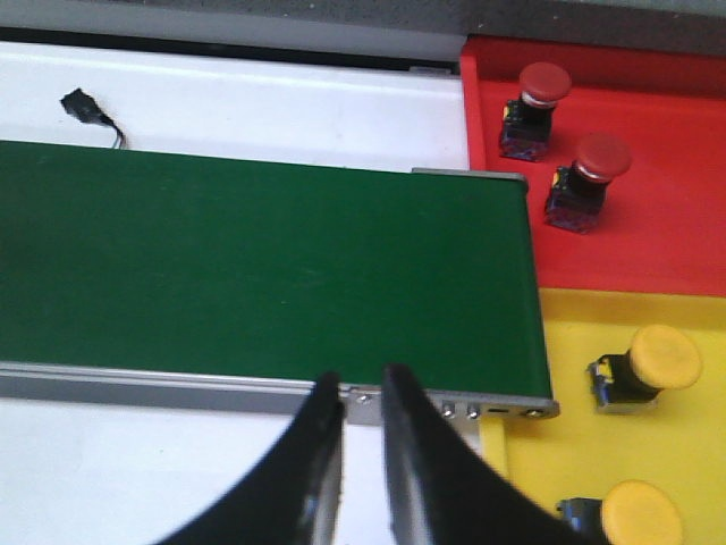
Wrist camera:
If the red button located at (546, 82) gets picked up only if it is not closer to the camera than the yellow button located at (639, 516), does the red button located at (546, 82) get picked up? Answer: Yes
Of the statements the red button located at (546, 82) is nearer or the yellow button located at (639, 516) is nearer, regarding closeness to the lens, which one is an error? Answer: The red button is nearer
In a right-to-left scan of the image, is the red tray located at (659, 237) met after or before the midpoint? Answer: Before
